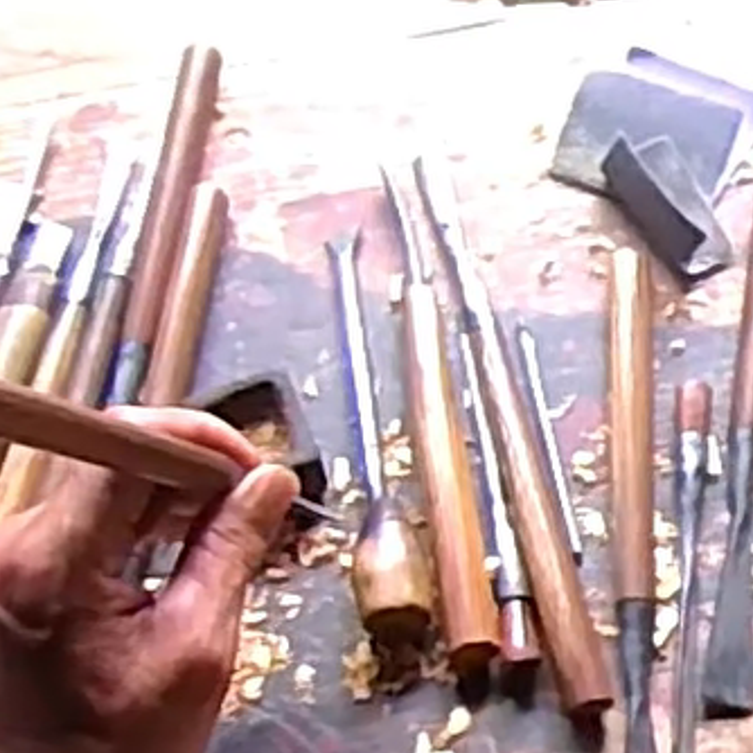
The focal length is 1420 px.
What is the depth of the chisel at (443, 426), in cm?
55.4
